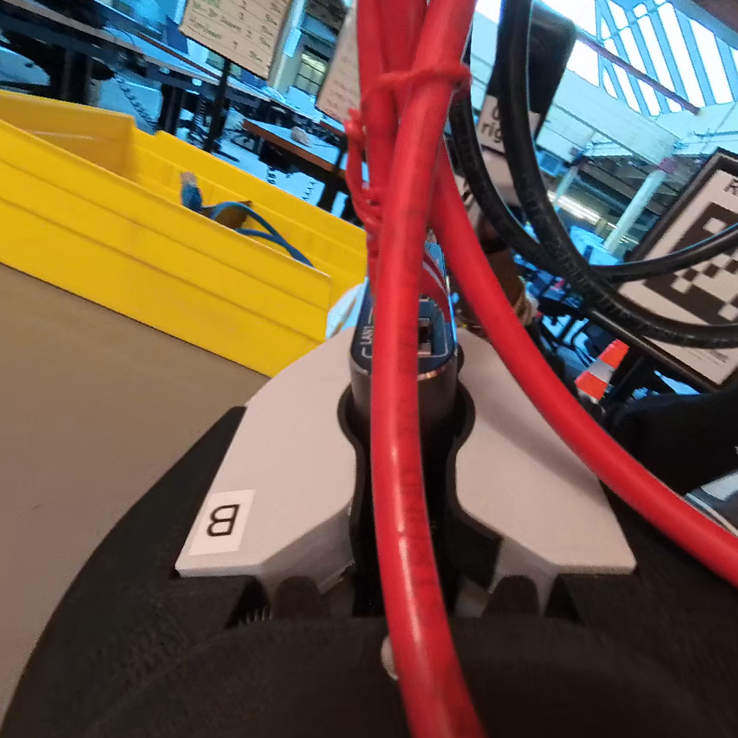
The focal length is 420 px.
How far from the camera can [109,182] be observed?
286mm

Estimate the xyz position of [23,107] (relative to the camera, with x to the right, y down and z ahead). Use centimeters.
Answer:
(-26.3, -20.4, 35.3)

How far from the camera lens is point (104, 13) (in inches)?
86.33

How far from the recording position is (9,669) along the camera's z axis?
150 mm

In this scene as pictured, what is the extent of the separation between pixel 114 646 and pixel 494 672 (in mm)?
48

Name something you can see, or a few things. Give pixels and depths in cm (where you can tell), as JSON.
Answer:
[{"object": "yellow bin", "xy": [99, 210], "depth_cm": 29.8}, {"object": "red cord", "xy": [399, 405]}, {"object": "switch", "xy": [438, 385], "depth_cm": 8.2}]

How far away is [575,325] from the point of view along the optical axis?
11.789ft

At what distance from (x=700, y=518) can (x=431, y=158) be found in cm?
6.5

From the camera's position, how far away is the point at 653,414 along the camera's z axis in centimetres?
33.5

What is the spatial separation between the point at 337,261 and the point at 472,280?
1.449 feet

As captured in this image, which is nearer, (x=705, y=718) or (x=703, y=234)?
(x=705, y=718)

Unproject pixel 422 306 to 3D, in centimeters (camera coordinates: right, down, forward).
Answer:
(1.4, -1.5, 9.7)

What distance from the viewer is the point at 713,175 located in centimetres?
57.6

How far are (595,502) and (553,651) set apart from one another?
0.029m

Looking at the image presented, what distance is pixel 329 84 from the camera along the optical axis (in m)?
1.295

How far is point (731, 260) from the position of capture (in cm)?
56.1
